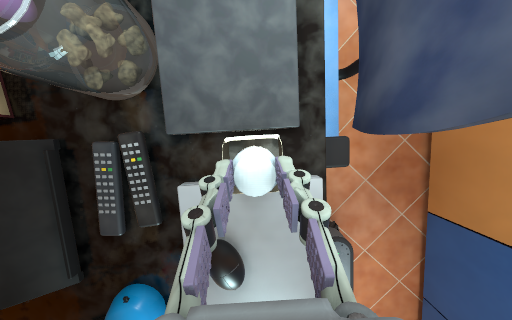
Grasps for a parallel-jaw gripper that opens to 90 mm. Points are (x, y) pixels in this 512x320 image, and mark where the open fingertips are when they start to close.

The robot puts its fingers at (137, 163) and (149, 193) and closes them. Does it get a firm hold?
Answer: No

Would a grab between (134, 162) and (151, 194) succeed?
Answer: No

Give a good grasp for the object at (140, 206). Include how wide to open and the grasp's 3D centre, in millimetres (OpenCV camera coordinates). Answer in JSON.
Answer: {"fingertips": [[126, 182], [160, 174]], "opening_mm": 72, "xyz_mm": [-225, 37, 363]}

